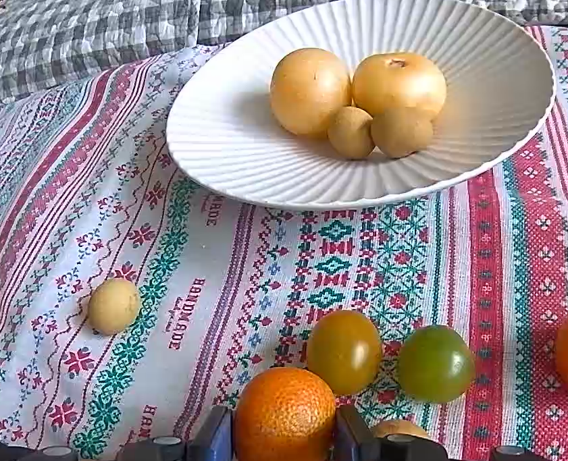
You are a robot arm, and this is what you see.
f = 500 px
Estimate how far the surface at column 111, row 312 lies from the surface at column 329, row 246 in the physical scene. ~10.8 centimeters
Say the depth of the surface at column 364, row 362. ~17.4 centimeters
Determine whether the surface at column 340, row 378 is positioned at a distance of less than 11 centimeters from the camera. Nope
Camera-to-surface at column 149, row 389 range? ~20.8 centimeters
